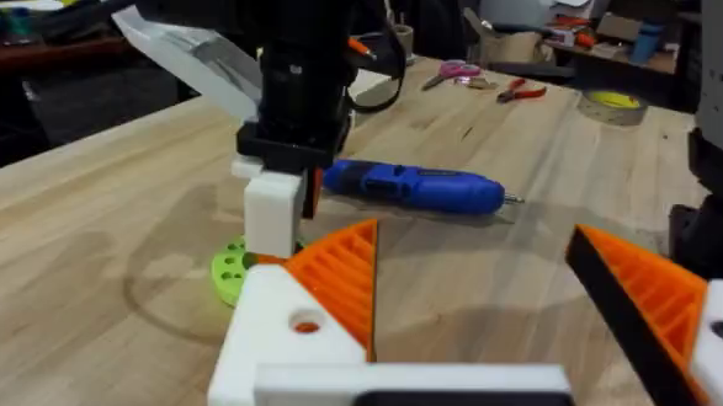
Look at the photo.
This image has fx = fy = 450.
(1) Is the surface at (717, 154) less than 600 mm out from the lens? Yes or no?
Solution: Yes.
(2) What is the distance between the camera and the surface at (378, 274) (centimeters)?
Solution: 41.1
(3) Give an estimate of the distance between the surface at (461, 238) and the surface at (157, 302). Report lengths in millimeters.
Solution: 292
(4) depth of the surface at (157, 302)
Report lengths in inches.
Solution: 14.6
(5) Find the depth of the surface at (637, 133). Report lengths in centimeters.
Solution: 72.0
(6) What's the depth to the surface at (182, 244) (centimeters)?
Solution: 43.2
